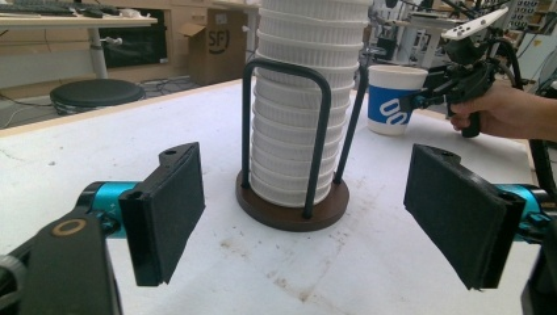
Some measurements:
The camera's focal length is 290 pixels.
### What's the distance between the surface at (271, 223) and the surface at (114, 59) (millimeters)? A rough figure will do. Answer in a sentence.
It's about 2655 mm.

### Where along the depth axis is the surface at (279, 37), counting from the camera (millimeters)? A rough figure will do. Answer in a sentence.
Its depth is about 184 mm.

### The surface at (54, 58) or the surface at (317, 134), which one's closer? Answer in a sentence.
The surface at (317, 134) is closest.

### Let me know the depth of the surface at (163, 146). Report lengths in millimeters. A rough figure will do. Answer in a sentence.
It's about 334 mm away.

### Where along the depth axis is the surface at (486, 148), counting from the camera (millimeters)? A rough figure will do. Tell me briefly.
427 mm, roughly.

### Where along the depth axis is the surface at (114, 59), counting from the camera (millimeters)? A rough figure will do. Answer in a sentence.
It's 2348 mm away.

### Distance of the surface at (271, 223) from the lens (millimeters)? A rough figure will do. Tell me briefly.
Looks like 233 mm.

